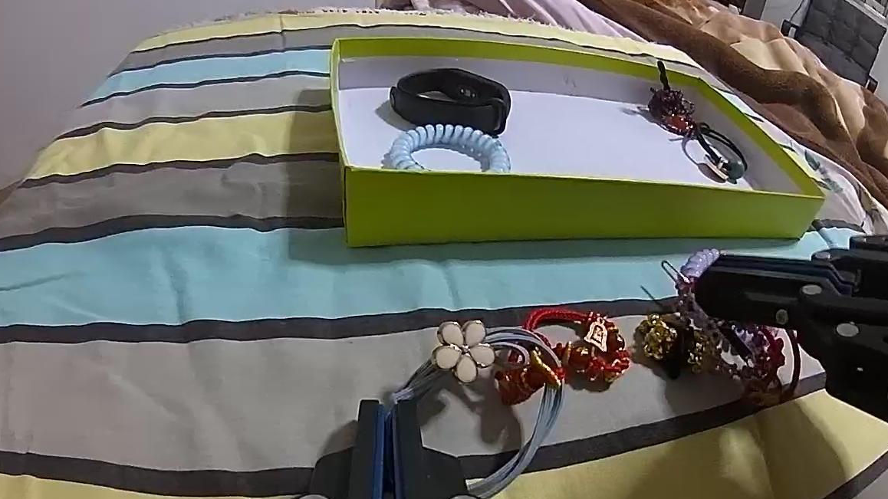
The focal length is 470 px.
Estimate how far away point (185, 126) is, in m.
0.236
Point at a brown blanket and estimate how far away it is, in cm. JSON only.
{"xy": [739, 47], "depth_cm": 58.7}
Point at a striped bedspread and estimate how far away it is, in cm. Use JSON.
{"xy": [164, 327], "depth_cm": 14.8}
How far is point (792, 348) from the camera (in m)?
0.128
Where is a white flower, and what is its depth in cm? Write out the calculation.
Position in the image: (462, 351)
Endpoints: (434, 351), (494, 351)
Size in the image = 494 - 434 = 60 px
Actual size ≈ 1.8 cm
Depth = focal length · actual size / size in the image = 470 · 1.8 / 60 = 14.1 cm
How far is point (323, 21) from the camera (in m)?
0.365
